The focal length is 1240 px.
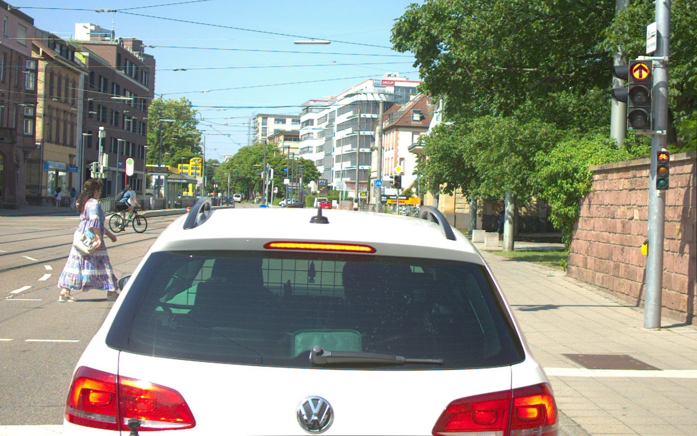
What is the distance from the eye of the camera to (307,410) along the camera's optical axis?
12.0 ft

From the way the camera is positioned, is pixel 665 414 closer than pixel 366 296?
No

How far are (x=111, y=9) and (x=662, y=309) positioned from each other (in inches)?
652

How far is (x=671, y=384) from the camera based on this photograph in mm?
10064

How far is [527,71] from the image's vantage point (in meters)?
29.3

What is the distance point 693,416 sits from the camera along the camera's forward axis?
27.8 feet

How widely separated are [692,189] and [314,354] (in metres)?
13.1

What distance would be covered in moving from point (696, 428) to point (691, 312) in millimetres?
7982

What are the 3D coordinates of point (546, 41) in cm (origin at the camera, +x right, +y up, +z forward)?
(418, 357, 2604)

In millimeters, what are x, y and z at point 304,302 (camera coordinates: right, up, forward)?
(-126, -268, 3769)

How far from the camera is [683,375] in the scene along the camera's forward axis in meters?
10.7

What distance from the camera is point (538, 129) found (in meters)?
38.1

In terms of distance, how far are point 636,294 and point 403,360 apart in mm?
15477

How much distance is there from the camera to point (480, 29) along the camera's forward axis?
2534 centimetres

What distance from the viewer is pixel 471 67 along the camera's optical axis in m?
27.9

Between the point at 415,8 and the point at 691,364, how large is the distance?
17.7 metres

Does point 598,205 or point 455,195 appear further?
point 455,195

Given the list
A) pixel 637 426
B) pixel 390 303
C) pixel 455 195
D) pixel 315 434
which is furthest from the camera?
pixel 455 195

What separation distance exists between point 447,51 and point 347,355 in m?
24.6

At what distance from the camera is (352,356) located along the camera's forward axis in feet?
12.6

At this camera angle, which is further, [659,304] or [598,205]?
[598,205]

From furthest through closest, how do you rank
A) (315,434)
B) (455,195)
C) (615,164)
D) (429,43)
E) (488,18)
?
(455,195) > (429,43) > (488,18) > (615,164) > (315,434)

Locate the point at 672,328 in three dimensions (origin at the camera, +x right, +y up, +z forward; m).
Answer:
(3.88, -1.36, 14.82)
